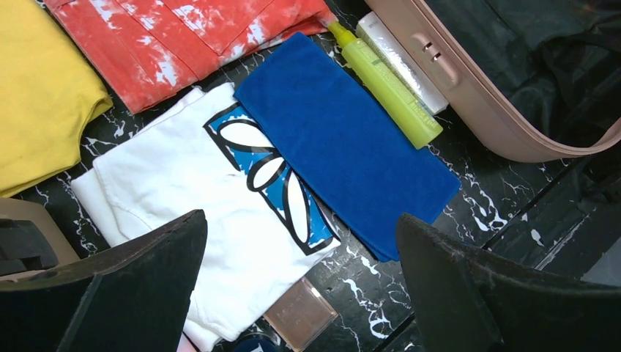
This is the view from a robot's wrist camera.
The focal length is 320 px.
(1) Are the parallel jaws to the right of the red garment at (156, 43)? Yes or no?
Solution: Yes
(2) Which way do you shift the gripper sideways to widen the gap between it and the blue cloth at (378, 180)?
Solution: Left
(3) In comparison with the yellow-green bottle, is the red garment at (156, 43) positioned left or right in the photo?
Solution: Left
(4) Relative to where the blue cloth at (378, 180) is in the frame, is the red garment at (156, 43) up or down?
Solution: Up
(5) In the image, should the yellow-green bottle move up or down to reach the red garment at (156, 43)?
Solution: Up
